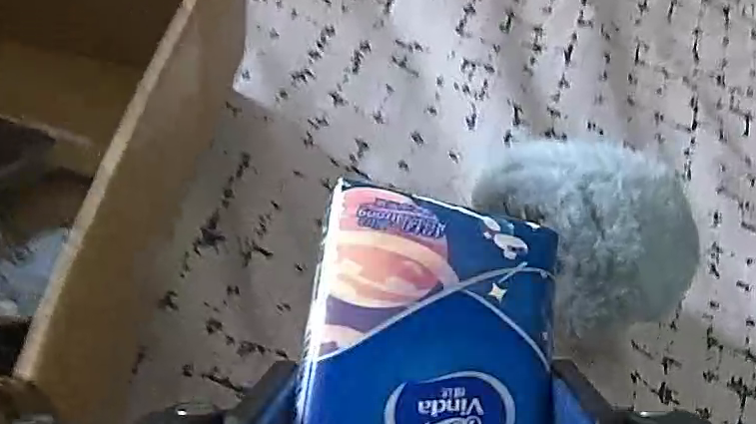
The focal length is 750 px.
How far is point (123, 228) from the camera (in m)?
0.188
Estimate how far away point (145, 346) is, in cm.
24.2
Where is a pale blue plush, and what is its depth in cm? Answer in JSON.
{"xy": [615, 206], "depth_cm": 24.7}
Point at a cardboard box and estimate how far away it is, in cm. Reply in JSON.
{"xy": [83, 8], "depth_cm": 28.1}
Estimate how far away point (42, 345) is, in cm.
13.7
